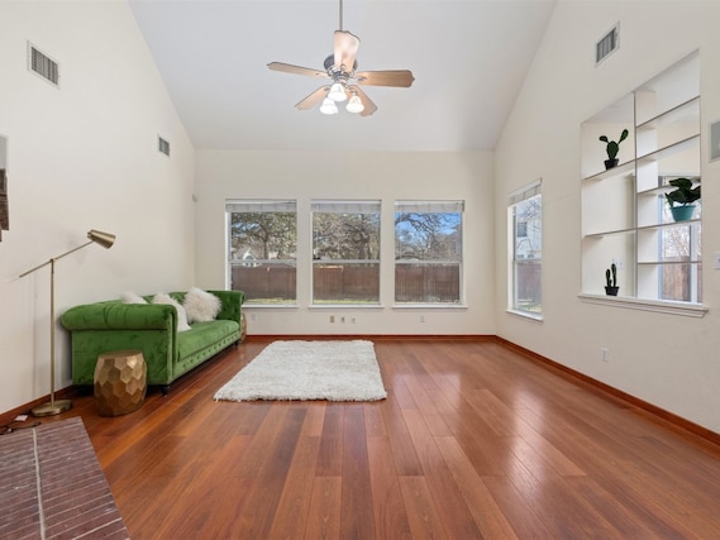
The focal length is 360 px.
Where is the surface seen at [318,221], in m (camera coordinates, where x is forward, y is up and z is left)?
(5.86, 0.79, 0.69)

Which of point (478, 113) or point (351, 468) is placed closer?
point (351, 468)

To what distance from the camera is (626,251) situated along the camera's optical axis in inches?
142

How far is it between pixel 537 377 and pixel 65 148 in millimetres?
5002

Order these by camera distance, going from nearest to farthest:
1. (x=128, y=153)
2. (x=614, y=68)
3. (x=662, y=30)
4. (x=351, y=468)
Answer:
1. (x=351, y=468)
2. (x=662, y=30)
3. (x=614, y=68)
4. (x=128, y=153)

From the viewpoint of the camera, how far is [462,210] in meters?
5.83

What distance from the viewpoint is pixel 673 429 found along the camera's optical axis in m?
2.54

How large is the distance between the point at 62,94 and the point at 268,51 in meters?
2.32

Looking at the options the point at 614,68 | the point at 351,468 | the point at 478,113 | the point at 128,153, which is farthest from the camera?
the point at 478,113

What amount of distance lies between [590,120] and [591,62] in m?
0.54

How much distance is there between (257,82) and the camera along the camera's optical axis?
4.81 meters

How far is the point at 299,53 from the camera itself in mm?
4453

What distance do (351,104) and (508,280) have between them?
3.54 m

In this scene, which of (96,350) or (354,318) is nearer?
(96,350)

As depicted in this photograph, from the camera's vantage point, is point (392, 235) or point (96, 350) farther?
point (392, 235)

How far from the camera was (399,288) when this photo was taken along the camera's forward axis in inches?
232

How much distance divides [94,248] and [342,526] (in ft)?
11.4

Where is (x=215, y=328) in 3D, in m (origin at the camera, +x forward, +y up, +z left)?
(4.15, -0.68, 1.68)

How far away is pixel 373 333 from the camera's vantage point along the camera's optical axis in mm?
5727

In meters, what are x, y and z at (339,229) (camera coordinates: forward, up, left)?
(5.87, 0.66, 0.34)

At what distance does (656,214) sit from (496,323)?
2.85 m

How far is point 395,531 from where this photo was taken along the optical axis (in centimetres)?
149

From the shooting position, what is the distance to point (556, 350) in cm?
406
